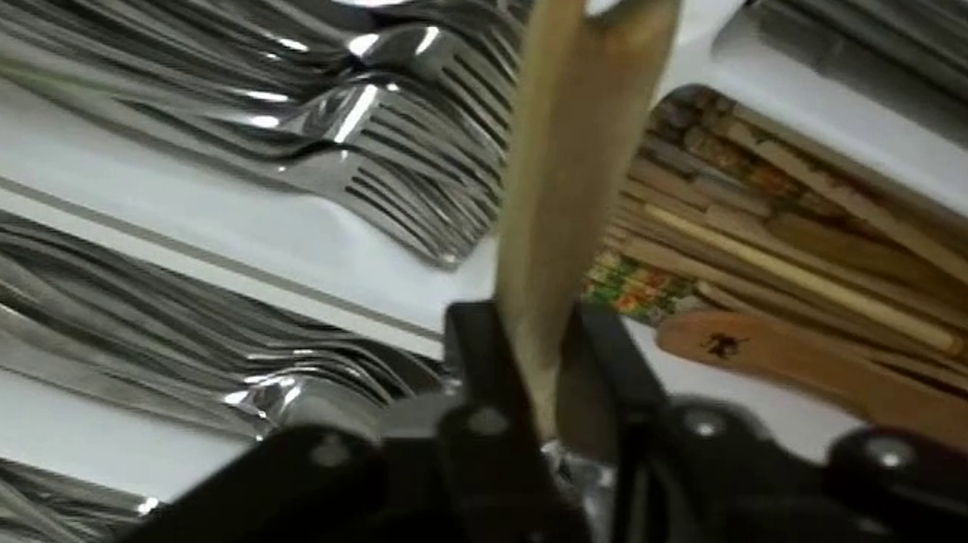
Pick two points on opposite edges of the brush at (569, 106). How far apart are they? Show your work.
Physical size: about 1.9 cm
Edge pixels: (516, 90), (644, 129)
Size in the image = sqrt((644 - 516)^2 + (129 - 90)^2) = 134 px
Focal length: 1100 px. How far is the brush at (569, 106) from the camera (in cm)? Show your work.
Depth = focal length * physical size / size in the image = 1100 * 1.9 / 134 = 15.6 cm
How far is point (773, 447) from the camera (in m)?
0.123
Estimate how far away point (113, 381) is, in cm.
44.6
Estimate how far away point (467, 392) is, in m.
0.142
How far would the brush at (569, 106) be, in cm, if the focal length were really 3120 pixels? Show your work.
Depth = focal length * physical size / size in the image = 3120 * 1.9 / 134 = 44.2 cm
